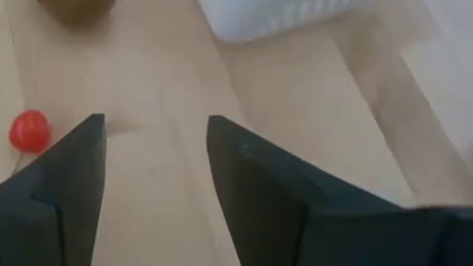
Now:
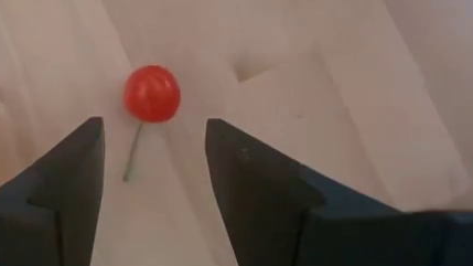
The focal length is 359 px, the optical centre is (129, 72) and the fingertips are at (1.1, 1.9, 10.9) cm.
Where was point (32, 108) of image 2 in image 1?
out of view
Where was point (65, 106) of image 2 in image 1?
out of view
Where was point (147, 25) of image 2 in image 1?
[44, 84]
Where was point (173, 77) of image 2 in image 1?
[47, 121]
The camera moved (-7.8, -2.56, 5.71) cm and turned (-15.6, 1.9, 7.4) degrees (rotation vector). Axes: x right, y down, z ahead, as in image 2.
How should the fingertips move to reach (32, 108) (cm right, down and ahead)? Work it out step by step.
Same point in image 1: out of view, so can't triangulate
Depth ≈ 17.3 cm
Right of the camera = (x - centre x) × depth / focal length = (32 - 129) × 17.3 / 359 = -4.7 cm
Down from the camera = (y - centre y) × depth / focal length = (108 - 72) × 17.3 / 359 = 1.7 cm
Offset = (right, down, depth) - fingertips = (-4.7, 1.7, 17.3) - (1.1, 1.9, 10.9) = (-5.8, -0.2, 6.4) cm
Is that point where the fingertips would close? no
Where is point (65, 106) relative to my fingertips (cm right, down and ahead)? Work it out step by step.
Same point in image 1: out of view, so can't triangulate
Depth ≈ 17.5 cm
Right of the camera = (x - centre x) × depth / focal length = (65 - 129) × 17.5 / 359 = -3.1 cm
Down from the camera = (y - centre y) × depth / focal length = (106 - 72) × 17.5 / 359 = 1.7 cm
Offset = (right, down, depth) - fingertips = (-3.1, 1.7, 17.5) - (1.1, 1.9, 10.9) = (-4.2, -0.2, 6.6) cm
Is that point where the fingertips would close? no
